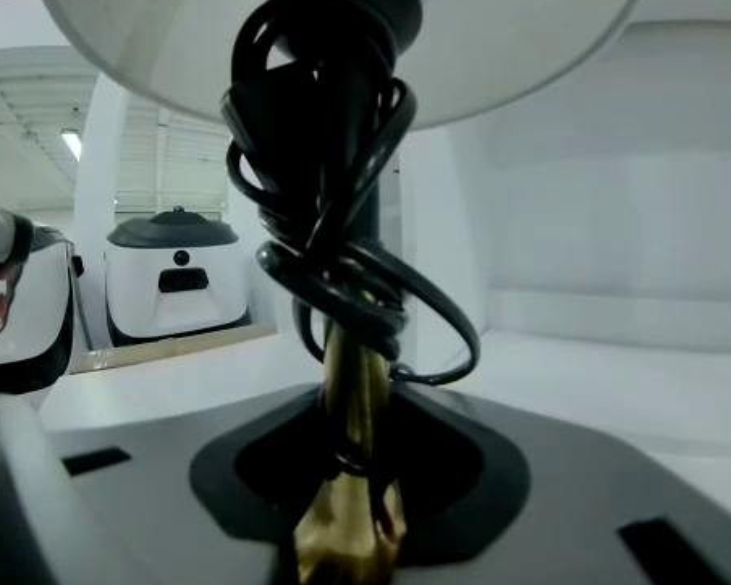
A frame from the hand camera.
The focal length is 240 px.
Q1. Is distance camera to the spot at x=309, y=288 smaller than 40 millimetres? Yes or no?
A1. No.

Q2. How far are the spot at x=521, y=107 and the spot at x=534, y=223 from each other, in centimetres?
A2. About 19.6 centimetres.

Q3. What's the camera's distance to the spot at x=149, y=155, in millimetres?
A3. About 2479 millimetres.

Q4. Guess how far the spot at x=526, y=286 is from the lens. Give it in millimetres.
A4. About 353 millimetres.

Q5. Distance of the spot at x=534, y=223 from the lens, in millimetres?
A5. About 329 millimetres.

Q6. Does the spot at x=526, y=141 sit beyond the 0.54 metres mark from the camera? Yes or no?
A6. No.

